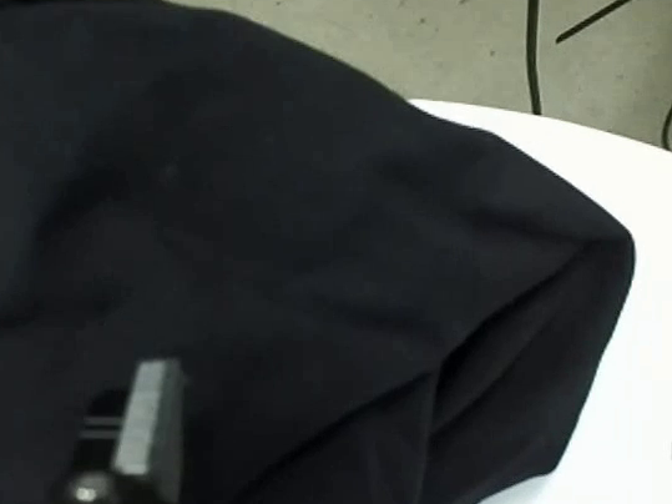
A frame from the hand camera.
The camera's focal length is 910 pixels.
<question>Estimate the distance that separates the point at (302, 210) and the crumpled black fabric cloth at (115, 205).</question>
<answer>~0.048 m</answer>
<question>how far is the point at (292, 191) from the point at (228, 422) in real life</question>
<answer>approx 0.064 m</answer>
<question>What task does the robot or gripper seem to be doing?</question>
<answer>Handling or folding a piece of cloth</answer>
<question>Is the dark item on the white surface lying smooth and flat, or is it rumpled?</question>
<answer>It is rumpled, with visible folds and creases.</answer>
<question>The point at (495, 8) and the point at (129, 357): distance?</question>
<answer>My estimate is 1.198 m.</answer>
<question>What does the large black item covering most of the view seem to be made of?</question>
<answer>Soft fabric</answer>
